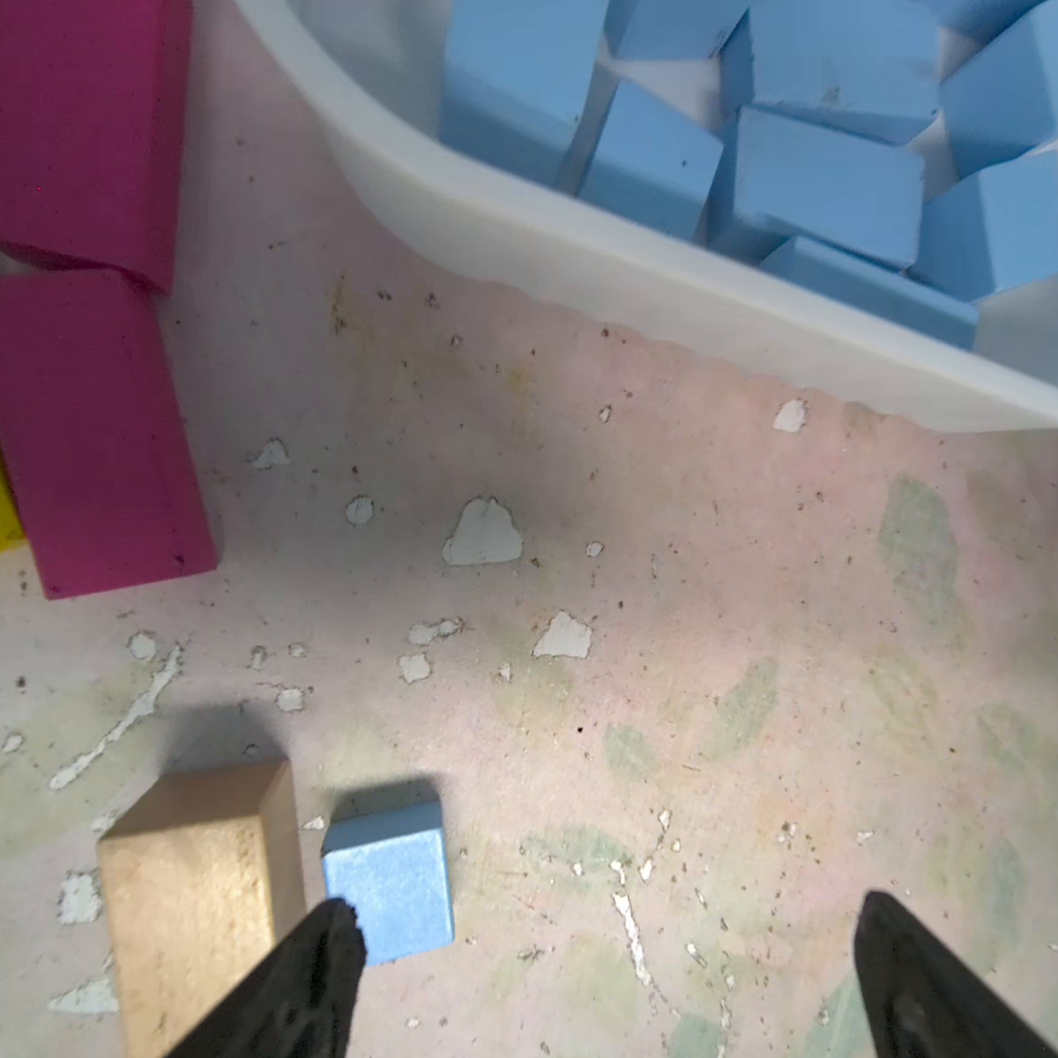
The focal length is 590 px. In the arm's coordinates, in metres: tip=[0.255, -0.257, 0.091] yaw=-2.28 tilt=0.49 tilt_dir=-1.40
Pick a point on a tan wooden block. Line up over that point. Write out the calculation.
Tan wooden block: at (198, 889)
Where the gripper would land: (517, 732)
Error right in the image ≈ -0.070 m
Error up in the image ≈ -0.013 m
Image right, in the arm's axes = (cos(yaw), sin(yaw)) = (cos(-2.28), sin(-2.28)) = (-0.651, -0.759)
Image up, in the arm's axes = (-sin(yaw), cos(yaw)) = (0.759, -0.651)
Move = error right × image right + error up × image up = -0.070 × (-0.651, -0.759) + (-0.013) × (0.759, -0.651) = (0.036, 0.062) m
Goal = tip + move = (0.255, -0.257) + (0.036, 0.062) = (0.291, -0.195) m
Distance to move = √(0.036² + 0.062²) = 0.072 m
Lined up before the move (within 0.02 m)? 0.072 ≥ 0.02, so no
